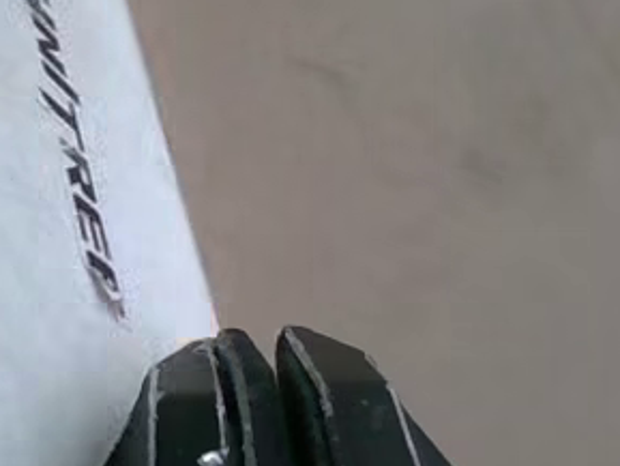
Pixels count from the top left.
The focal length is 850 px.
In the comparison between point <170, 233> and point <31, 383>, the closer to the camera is point <31, 383>.
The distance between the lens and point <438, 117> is 17.6 cm.
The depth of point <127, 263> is 11.2 cm.
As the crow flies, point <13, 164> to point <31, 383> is 3.0 cm.
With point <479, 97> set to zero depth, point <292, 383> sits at -10.4 cm.
